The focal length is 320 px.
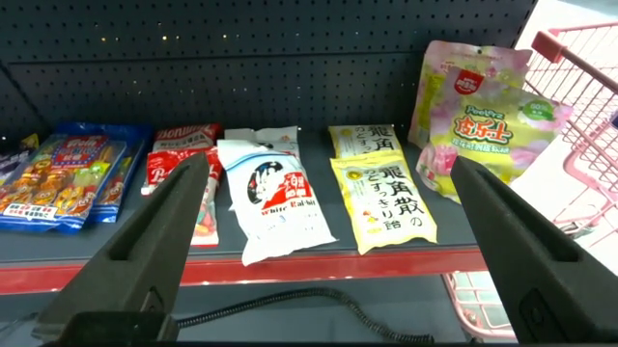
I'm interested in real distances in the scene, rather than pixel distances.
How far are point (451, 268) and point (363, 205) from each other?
0.161 m

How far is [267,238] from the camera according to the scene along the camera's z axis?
17.10 inches

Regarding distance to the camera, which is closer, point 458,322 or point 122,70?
point 122,70

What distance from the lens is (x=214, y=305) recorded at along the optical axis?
2.603 feet

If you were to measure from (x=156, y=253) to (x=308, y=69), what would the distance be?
0.522 metres

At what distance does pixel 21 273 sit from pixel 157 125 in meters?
0.313

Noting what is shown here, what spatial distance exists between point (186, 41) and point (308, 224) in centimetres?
35.3

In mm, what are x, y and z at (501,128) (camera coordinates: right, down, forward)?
(269, -74, 441)

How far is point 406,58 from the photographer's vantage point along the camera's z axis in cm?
55.2

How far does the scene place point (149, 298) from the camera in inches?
3.14

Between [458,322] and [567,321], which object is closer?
[567,321]

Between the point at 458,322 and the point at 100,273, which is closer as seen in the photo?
the point at 100,273

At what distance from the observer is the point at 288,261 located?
1.467ft

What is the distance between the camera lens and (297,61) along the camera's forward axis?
54.5 centimetres

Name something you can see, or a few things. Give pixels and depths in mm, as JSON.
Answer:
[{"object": "white bag", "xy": [275, 197], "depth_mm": 469}, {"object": "yellow bag", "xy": [380, 197], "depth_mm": 501}]

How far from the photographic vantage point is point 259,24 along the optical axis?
19.69 inches

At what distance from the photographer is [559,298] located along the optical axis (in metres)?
0.074

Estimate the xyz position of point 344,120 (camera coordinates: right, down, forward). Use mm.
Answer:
(72, -123, 636)
